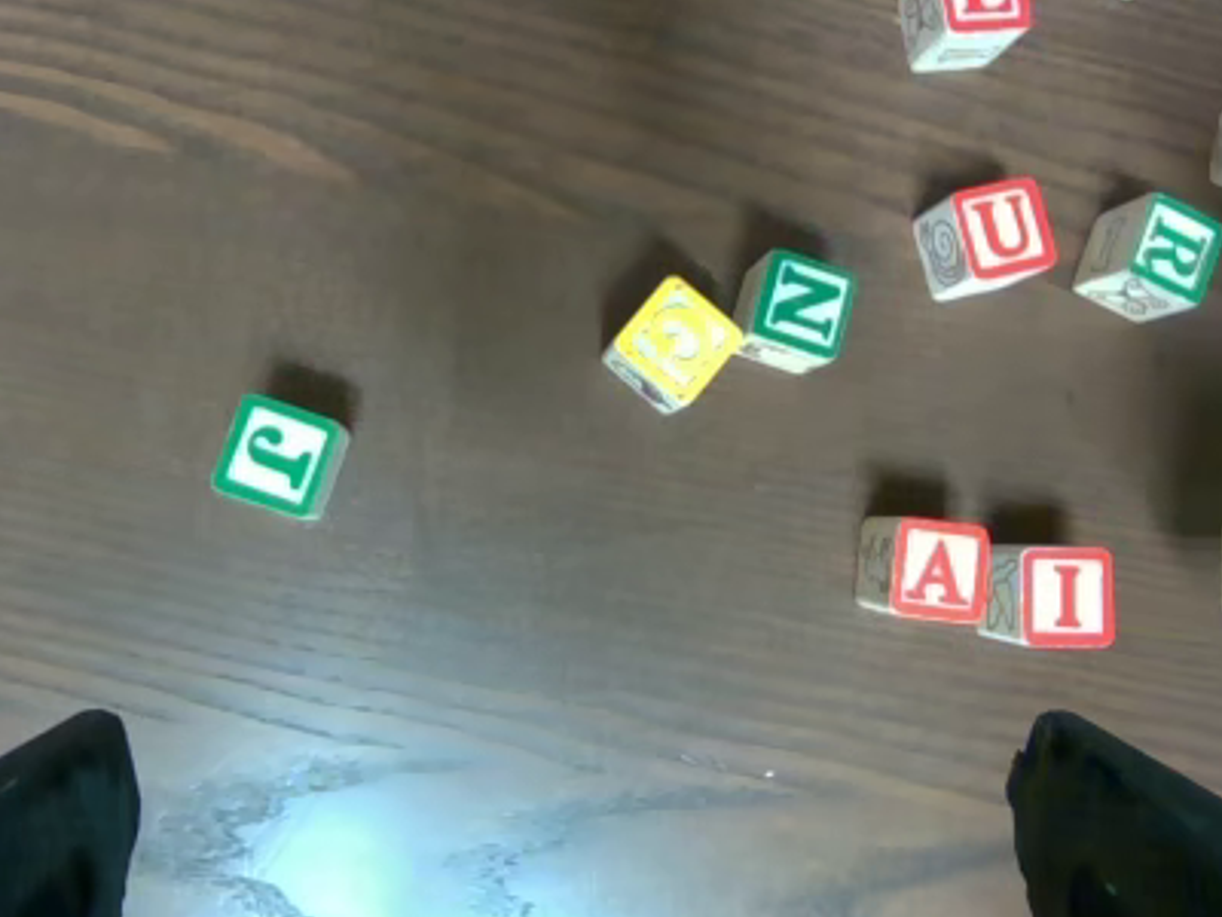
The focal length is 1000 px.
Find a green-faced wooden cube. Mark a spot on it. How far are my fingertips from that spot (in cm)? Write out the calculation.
Where the fingertips would meet: at (557, 771), depth ≈ 9.5 cm
Green-faced wooden cube: at (285, 450), depth ≈ 29.0 cm
Forward = object depth - fingertip depth = 29.0 - 9.5 = 19.5 cm
Right of the fingertips ≈ -8.1 cm
Down from the fingertips ≈ -2.5 cm
Straight-line distance = √(forward² + right² + down²) = √(19.5² + (-8.1)² + (-2.5)²) = 21.3 cm
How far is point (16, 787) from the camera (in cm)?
7.8
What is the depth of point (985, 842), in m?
0.330
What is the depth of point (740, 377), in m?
0.337
